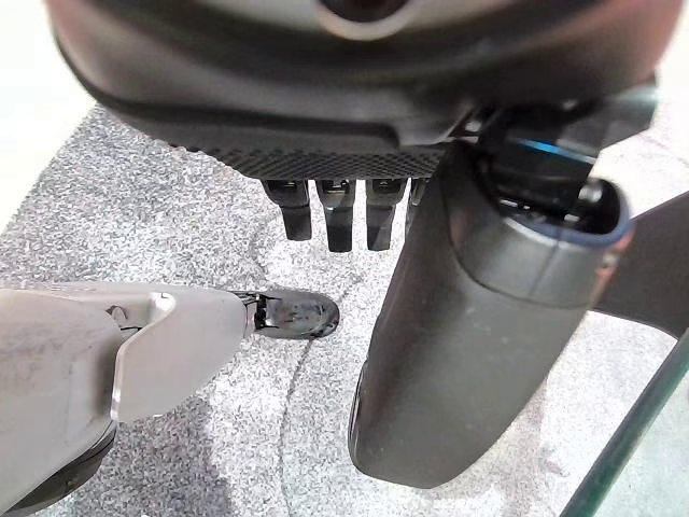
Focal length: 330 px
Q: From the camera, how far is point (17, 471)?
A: 9.6 cm.
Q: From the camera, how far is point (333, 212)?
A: 16.8 cm.
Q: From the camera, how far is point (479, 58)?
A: 4.4 cm.
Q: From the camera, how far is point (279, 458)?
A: 45.3 cm.
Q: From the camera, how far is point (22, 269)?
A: 42.3 cm.
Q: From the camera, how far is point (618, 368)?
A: 56.2 cm.
